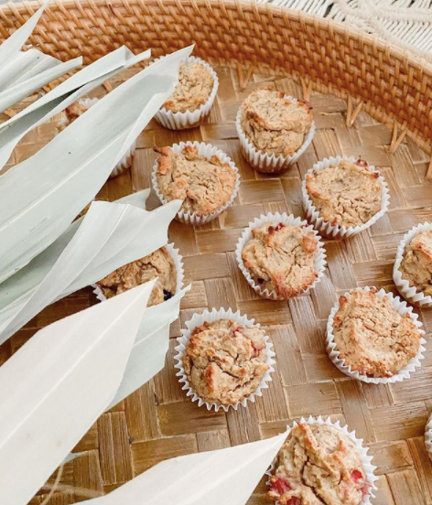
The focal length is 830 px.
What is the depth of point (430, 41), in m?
0.670
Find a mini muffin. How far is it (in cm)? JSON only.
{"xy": [318, 468], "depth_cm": 48.5}
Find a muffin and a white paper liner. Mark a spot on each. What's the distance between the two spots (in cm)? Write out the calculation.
Muffin: at (373, 335), depth ≈ 53.1 cm
White paper liner: at (210, 319), depth ≈ 54.6 cm
Gap across the image ≈ 10.5 cm
Depth gap = 54.6 - 53.1 = 1.5 cm
Distance = sqrt(gap across the image^2 + depth gap^2) = sqrt(10.5^2 + 1.5^2) = 10.6 cm
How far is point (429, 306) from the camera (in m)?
0.559
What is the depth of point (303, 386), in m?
0.540
